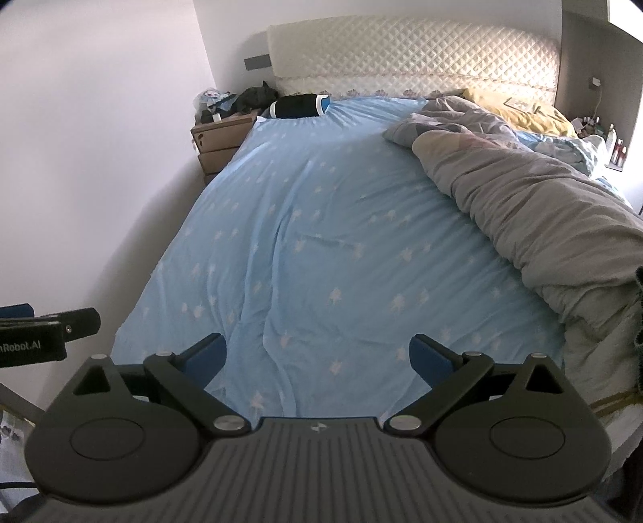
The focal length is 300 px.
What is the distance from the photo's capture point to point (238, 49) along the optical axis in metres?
1.47

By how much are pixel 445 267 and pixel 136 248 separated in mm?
1250

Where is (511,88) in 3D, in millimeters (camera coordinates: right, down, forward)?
(1075, -1005, 1226)

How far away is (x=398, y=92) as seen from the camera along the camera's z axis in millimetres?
1449

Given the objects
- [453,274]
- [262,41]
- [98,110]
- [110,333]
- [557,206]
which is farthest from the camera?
[262,41]

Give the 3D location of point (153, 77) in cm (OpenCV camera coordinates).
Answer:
(-84.5, -93.0, 108.6)

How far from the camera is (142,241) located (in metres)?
1.21

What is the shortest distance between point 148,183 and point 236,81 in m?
0.97

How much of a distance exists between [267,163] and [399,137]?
0.50 meters

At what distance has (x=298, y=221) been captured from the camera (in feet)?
2.66

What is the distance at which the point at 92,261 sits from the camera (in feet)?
2.97

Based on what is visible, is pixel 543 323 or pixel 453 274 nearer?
pixel 543 323

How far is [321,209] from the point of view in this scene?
0.83 metres

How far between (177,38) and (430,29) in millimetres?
1391

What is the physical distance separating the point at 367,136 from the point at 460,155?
550 mm

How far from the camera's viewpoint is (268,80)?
1624 millimetres

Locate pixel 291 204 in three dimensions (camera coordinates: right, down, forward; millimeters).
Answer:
(-95, -177, 866)

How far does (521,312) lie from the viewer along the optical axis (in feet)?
1.69

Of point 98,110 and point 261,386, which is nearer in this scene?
point 261,386

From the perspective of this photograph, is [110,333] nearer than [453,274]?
No

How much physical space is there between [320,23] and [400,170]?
3.566 ft

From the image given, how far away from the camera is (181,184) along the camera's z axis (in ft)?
4.83

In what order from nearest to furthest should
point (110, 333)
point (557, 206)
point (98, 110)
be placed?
1. point (557, 206)
2. point (98, 110)
3. point (110, 333)
